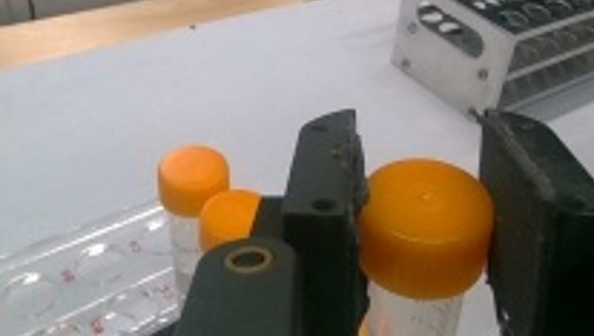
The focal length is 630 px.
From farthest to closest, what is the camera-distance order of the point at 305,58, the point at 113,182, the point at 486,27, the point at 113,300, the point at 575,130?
the point at 305,58
the point at 575,130
the point at 486,27
the point at 113,182
the point at 113,300

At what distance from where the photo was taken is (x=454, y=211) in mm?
92

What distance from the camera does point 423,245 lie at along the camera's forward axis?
87mm

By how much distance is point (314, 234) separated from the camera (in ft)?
0.26

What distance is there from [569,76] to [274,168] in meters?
0.24

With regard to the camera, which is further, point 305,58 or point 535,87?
point 305,58

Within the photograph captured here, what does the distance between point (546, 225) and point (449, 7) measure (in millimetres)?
362

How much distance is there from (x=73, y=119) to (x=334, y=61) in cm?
19.0

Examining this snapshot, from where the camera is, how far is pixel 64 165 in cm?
37.1

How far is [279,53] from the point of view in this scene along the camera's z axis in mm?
482

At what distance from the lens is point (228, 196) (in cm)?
17.6

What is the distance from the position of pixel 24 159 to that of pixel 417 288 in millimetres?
332

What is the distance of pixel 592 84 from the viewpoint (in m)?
0.47

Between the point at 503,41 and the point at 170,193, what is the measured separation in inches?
10.73

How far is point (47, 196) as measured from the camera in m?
0.35

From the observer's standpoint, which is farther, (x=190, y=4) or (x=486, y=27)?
(x=190, y=4)

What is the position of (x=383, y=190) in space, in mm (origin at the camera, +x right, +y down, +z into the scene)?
(14, 4, 98)

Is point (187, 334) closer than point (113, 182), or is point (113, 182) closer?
point (187, 334)

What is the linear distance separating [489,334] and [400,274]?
0.728 ft

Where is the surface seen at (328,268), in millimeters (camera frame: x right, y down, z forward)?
(4, 13, 80)

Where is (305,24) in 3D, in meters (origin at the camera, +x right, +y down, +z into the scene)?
(0.009, -0.120, 0.521)

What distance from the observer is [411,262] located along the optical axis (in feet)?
0.29

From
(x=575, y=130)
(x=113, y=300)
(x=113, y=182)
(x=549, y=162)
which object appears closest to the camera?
(x=549, y=162)
